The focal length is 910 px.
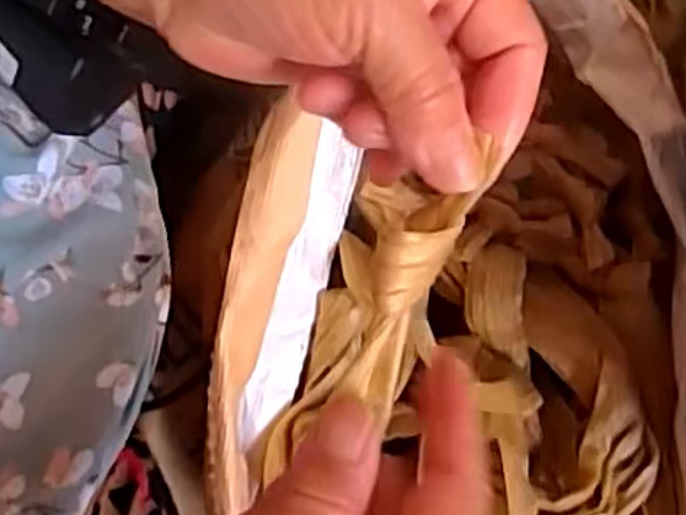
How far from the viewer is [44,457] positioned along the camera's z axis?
1.165 feet

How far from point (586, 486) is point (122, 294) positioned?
23.4cm

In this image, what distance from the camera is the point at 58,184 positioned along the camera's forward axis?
0.350 m

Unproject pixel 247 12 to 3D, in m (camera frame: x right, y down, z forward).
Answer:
(-0.025, -0.066, 0.242)

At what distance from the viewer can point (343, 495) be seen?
241 millimetres

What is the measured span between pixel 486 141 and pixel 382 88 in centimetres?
3.4

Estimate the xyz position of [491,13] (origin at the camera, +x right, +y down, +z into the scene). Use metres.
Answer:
(0.043, -0.069, 0.251)

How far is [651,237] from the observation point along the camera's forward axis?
1.549 feet

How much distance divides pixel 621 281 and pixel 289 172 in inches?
7.16

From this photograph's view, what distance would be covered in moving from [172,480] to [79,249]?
0.176 metres

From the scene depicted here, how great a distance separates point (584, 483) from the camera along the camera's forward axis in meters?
0.440

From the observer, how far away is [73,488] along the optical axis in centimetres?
36.6

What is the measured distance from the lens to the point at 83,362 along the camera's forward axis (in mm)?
362

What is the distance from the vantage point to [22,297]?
345mm

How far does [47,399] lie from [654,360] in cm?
29.0

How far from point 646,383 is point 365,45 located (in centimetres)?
29.7

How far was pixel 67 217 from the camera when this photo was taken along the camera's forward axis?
13.65 inches

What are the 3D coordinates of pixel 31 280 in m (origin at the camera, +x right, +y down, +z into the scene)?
(-0.110, 0.006, 0.342)
